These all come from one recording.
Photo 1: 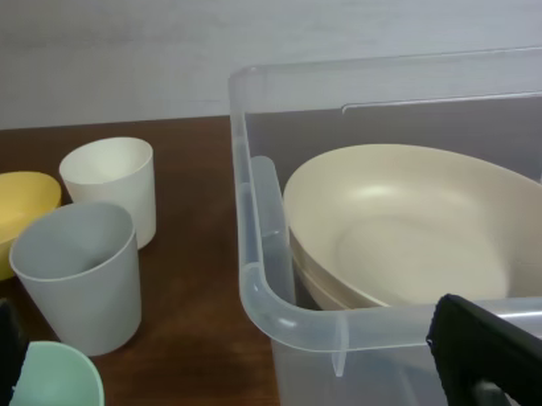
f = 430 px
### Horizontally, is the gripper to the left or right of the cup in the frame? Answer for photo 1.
right

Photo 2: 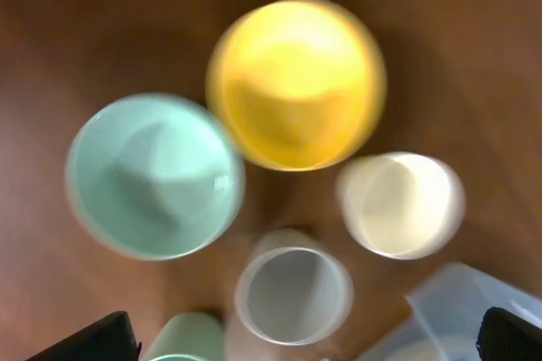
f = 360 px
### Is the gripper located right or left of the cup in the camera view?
left

